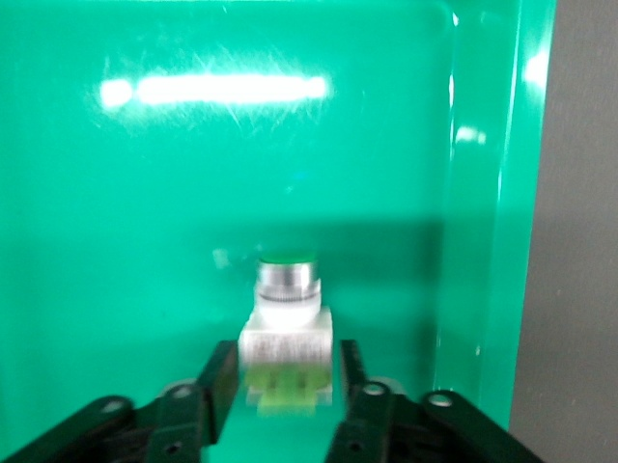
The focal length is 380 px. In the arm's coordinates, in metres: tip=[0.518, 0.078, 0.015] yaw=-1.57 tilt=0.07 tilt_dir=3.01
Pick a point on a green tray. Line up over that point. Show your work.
Green tray: pixel (185, 139)
Where the gripper would land: (288, 376)
Error right in the picture: about -0.044 m
Error up in the picture: about 0.104 m
Picture right, in the arm's axes = (cos(yaw), sin(yaw)) = (cos(-1.57), sin(-1.57)) = (0.001, -1.000)
Picture up, in the arm's axes = (-sin(yaw), cos(yaw)) = (1.000, 0.001)
Move = error right * picture right + error up * picture up = -0.044 * (0.001, -1.000) + 0.104 * (1.000, 0.001) = (0.104, 0.044) m
Goal = tip + move = (0.518, 0.078) + (0.104, 0.044) = (0.622, 0.122) m
Distance to move = sqrt(0.104^2 + 0.044^2) = 0.113 m
Lined up before the move (within 0.02 m)? 0.113 >= 0.02, so no
